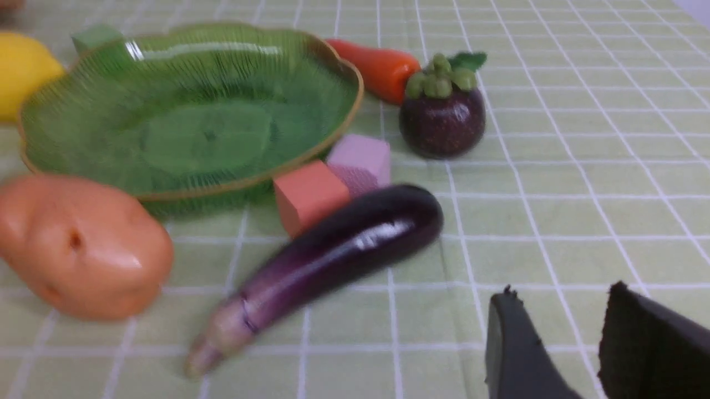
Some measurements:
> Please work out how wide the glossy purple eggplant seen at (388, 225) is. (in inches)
From the image, the width of the glossy purple eggplant seen at (388, 225) is estimated at 1.3 in.
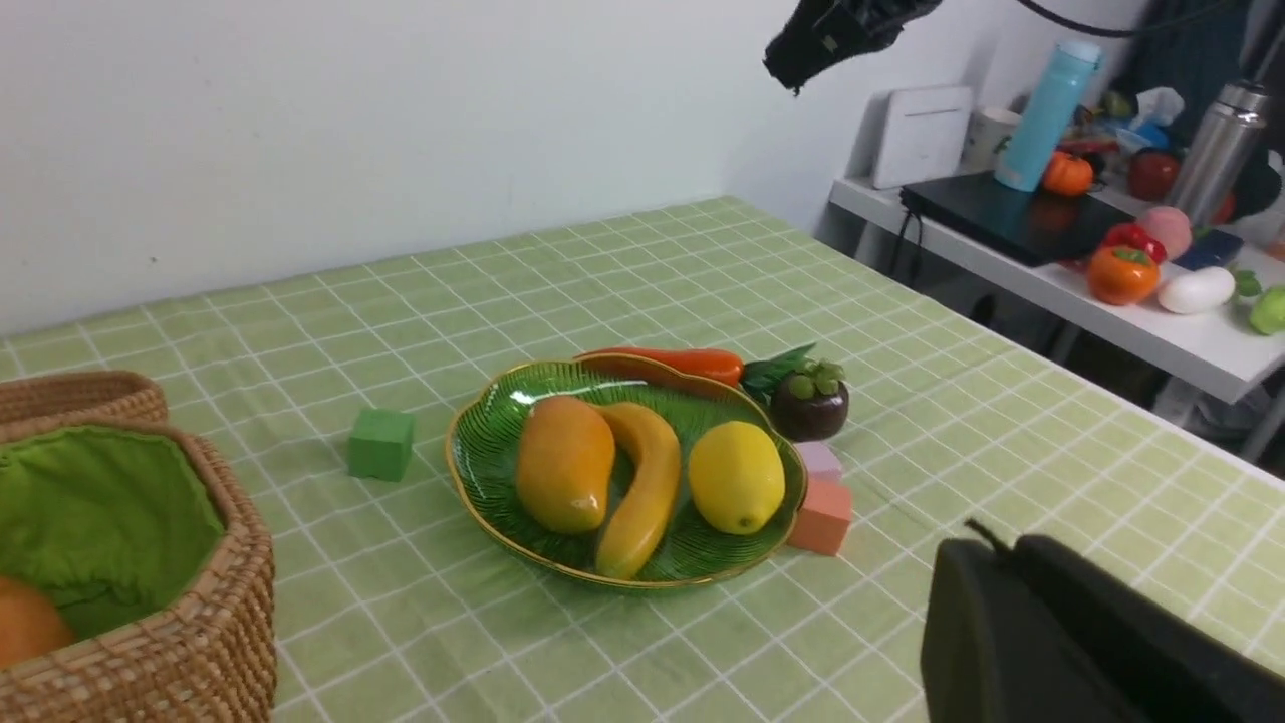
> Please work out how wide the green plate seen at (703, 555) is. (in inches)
From the image, the width of the green plate seen at (703, 555) is estimated at 9.4 in.
